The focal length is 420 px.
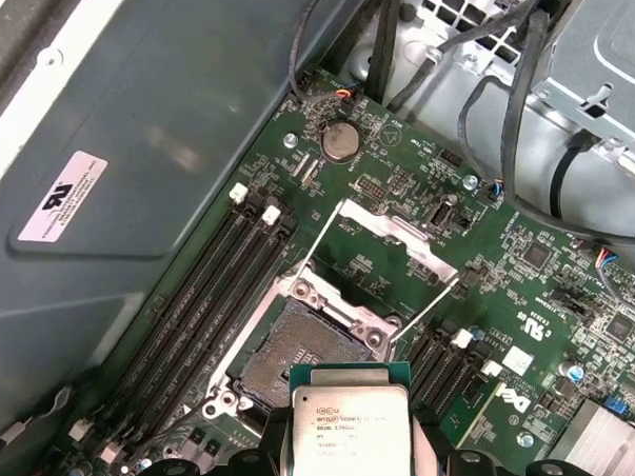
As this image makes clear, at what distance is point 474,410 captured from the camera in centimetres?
19.3

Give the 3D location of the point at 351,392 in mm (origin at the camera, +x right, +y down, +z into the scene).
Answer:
(12, 55, 146)

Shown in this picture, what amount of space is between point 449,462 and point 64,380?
0.192m

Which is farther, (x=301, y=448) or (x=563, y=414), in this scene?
(x=563, y=414)

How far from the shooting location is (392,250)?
22.6cm

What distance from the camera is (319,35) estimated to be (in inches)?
8.88

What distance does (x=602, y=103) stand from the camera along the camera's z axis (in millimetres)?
146

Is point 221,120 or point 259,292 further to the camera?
point 259,292

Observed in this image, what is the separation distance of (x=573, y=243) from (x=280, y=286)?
160 millimetres

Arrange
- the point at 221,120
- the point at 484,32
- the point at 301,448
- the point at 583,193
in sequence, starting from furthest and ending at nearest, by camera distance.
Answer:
the point at 583,193 → the point at 484,32 → the point at 221,120 → the point at 301,448

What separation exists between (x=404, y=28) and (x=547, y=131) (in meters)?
0.103

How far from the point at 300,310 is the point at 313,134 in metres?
0.096

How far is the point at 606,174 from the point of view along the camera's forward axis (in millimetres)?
239

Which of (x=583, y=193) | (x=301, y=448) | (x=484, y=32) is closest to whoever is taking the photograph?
(x=301, y=448)

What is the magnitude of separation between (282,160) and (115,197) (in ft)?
0.339

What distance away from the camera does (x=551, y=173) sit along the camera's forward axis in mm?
238

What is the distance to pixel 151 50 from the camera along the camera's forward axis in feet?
0.380

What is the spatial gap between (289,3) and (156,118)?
0.080 metres

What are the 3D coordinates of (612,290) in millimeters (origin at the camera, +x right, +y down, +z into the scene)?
(149, 26, 207)

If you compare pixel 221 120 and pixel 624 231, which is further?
pixel 624 231

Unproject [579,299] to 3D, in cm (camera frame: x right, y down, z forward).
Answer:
(14.0, 3.3, 22.0)

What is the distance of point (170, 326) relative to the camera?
22.7cm

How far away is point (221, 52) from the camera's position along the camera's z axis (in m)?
0.151
